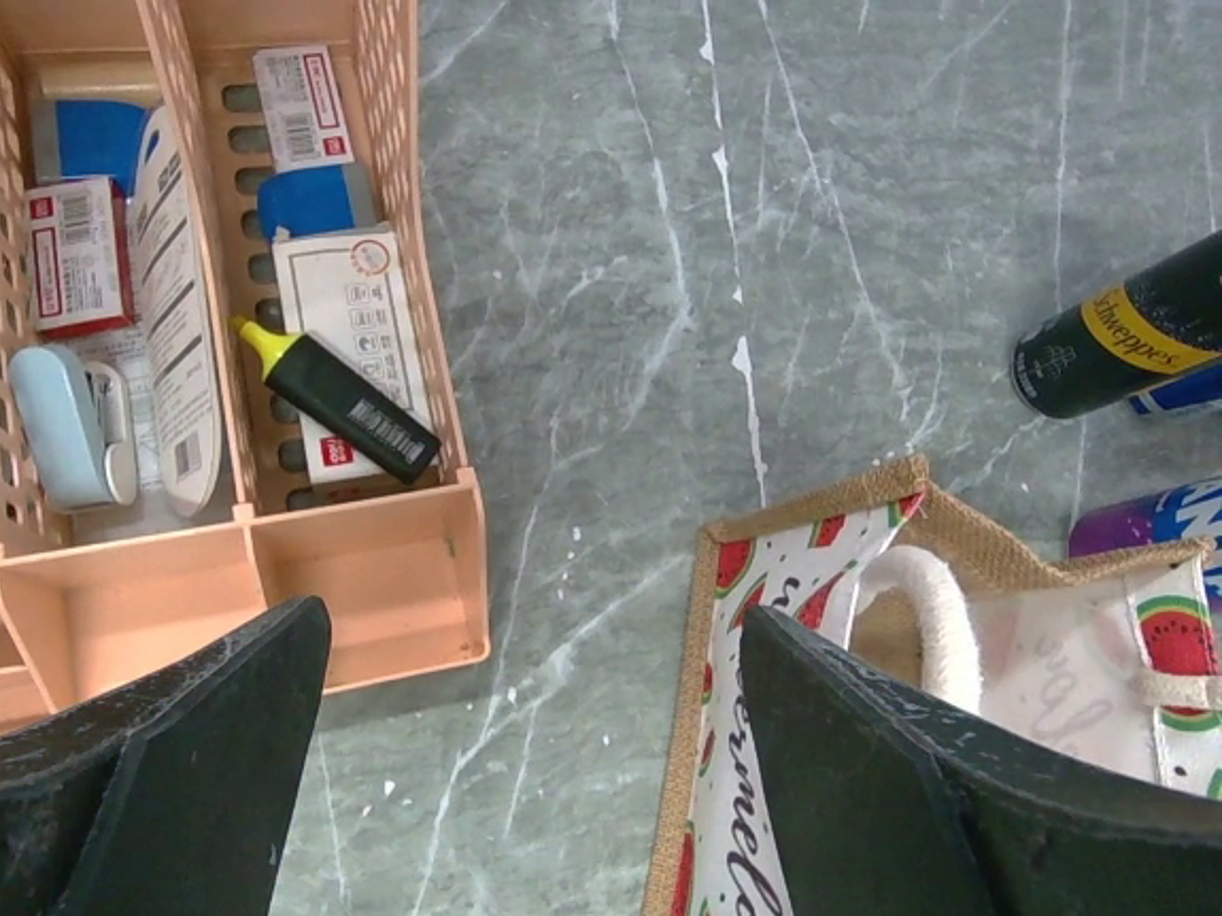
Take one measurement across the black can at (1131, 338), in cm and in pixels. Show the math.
Actual size ≈ 5.2 cm
Edges: (1108, 290), (1154, 383)
Size in pixels = √((1154 - 1108)² + (383 - 290)²) = 104 px
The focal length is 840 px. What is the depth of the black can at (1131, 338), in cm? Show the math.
Depth = focal length × actual size / size in pixels = 840 × 5.2 / 104 = 42.0 cm
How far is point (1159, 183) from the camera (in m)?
0.54
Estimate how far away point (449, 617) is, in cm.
37.9
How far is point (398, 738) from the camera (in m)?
0.37
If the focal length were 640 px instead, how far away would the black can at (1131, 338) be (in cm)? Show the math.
Depth = focal length × actual size / size in pixels = 640 × 5.2 / 104 = 32.0 cm
